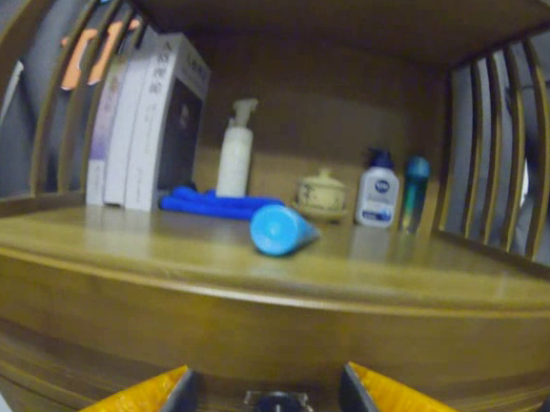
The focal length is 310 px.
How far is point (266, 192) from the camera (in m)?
0.478
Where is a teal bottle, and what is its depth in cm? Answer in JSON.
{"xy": [415, 189], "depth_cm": 45.2}
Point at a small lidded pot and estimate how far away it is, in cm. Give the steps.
Position in the image: (321, 191)
Edge pixels: (295, 195), (346, 195)
Apparent size = 346 - 295 = 51 px
Actual size ≈ 7.1 cm
Distance from the camera = focal length * actual size / apparent size = 310 * 7.1 / 51 = 43.2 cm
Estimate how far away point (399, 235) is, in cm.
41.1
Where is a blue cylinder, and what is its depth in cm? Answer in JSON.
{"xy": [281, 229], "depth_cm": 19.4}
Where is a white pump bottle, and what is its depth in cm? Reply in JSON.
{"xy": [234, 154], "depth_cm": 42.5}
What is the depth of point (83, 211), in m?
0.279
